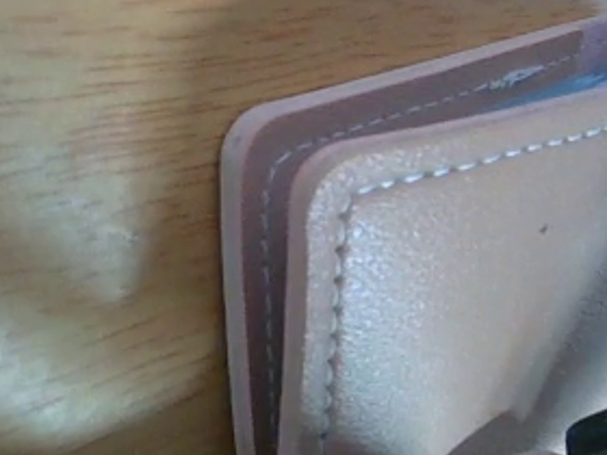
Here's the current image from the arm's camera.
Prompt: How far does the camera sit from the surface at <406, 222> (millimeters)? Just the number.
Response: 76

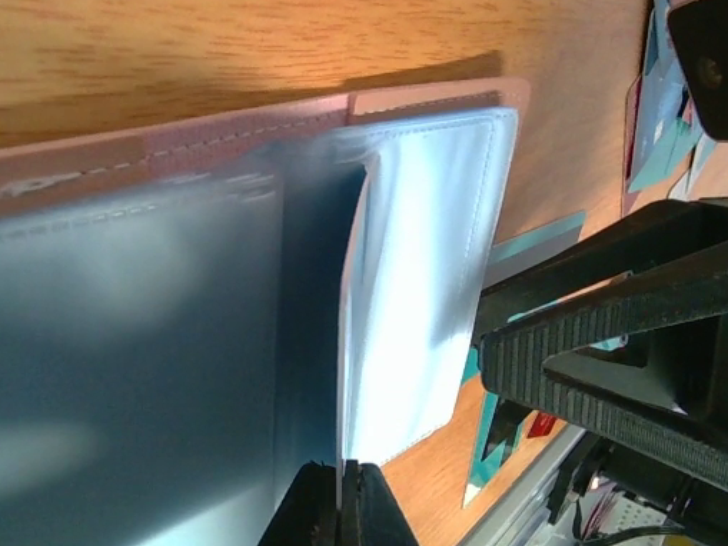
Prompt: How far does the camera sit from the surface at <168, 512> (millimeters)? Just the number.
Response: 97

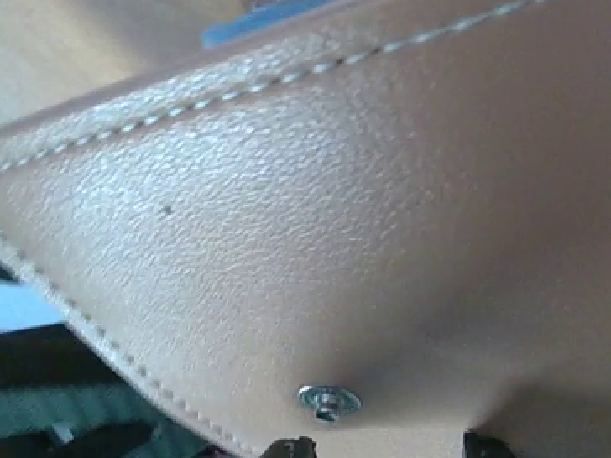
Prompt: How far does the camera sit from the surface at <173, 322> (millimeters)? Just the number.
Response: 90

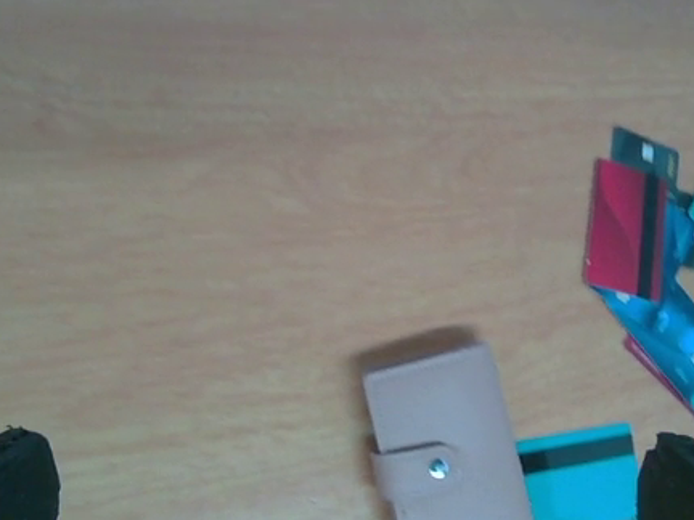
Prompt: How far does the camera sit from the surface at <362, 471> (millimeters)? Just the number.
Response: 323

